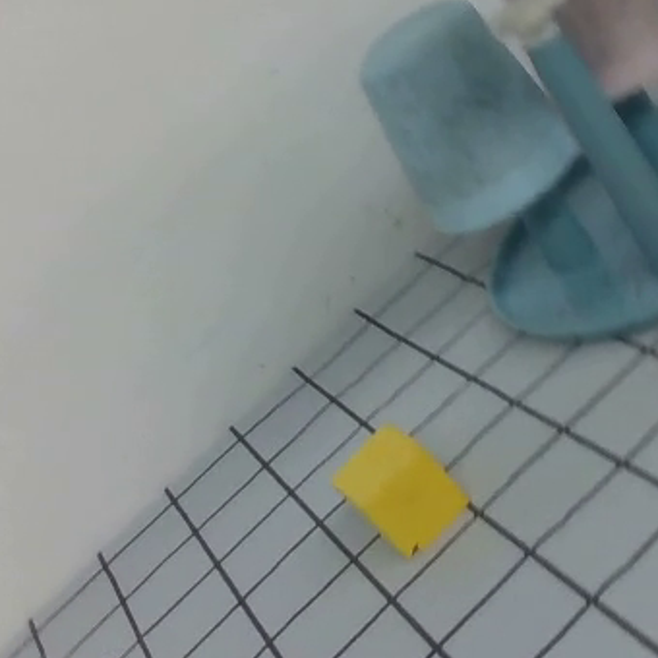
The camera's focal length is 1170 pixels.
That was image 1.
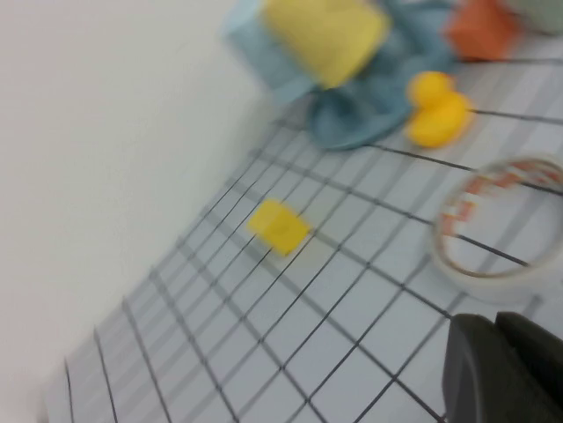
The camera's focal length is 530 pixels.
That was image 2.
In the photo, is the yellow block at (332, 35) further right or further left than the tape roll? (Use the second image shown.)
left

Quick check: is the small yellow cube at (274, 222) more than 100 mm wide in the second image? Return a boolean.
false

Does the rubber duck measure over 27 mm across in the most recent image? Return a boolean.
true

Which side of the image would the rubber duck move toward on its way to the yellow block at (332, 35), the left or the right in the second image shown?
left

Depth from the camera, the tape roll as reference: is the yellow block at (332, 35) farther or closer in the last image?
farther

